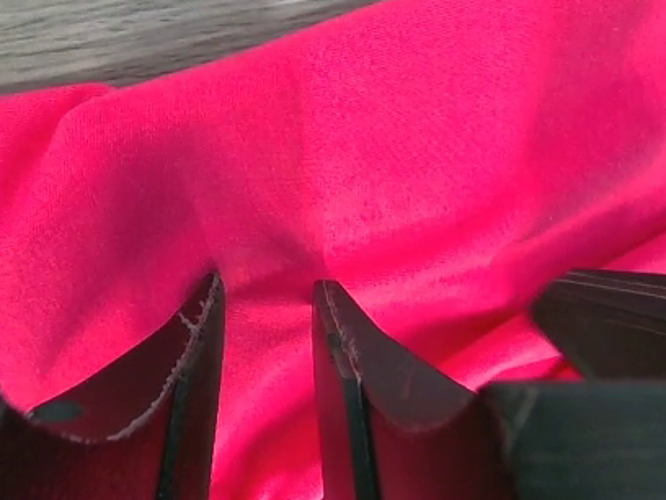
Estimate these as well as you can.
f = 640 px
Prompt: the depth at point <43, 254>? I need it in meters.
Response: 0.13

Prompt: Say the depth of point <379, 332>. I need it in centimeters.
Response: 11

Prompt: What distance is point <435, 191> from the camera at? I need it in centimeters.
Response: 15

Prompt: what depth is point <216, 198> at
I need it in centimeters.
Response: 14

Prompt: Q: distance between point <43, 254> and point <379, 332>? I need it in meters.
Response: 0.07

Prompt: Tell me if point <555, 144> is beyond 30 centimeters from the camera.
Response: no

